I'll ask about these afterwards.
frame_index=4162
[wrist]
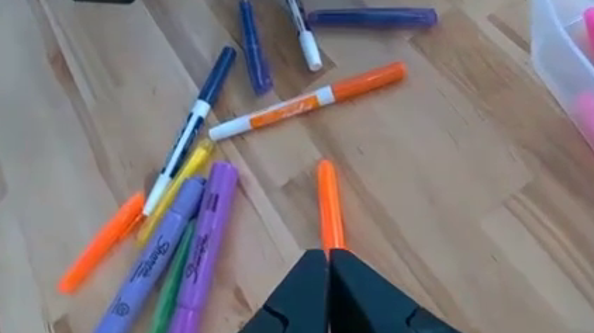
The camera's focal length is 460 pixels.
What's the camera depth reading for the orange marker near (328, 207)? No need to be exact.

27cm

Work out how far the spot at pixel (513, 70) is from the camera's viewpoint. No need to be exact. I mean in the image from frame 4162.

27cm

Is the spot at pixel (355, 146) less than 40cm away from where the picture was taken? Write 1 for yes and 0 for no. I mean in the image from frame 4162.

1

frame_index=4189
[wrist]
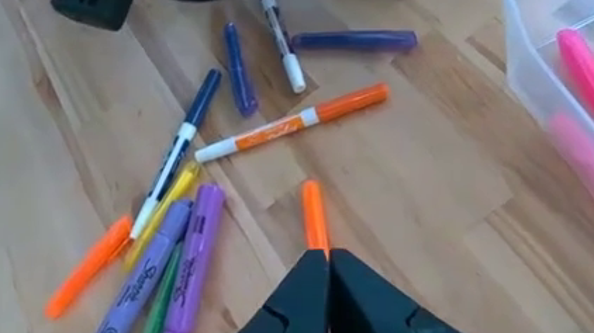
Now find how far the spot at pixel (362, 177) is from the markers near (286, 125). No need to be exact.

6cm

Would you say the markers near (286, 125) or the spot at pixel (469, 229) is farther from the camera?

The markers near (286, 125)

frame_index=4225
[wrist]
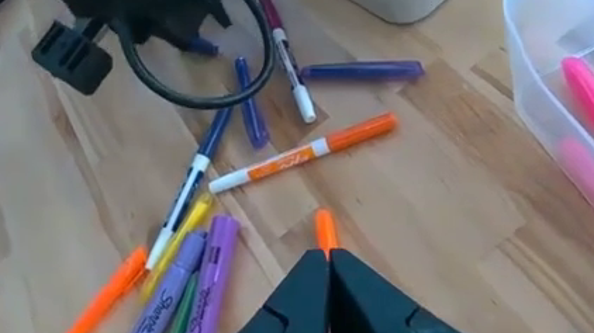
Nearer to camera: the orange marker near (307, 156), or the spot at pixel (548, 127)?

The spot at pixel (548, 127)

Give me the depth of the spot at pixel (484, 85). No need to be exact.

29cm

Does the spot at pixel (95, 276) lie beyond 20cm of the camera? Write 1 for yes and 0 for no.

1

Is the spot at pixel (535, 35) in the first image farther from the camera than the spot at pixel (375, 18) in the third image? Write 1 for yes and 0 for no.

0

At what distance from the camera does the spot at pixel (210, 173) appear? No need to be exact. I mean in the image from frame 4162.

30cm

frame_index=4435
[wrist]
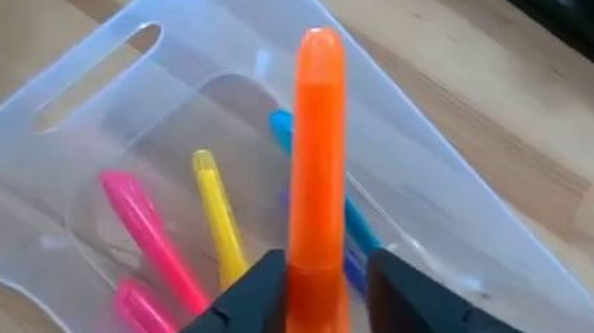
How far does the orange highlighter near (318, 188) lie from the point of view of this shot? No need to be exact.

10cm

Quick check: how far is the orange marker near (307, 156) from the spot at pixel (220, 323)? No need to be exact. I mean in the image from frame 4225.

12cm

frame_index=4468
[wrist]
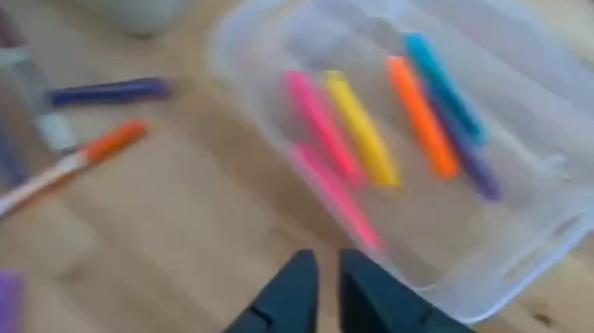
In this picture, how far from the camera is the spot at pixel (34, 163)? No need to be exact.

31cm

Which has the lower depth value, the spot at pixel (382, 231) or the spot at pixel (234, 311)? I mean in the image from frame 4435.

The spot at pixel (234, 311)

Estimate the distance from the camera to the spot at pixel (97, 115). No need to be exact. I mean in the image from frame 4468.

32cm

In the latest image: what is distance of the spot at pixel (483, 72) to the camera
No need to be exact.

31cm

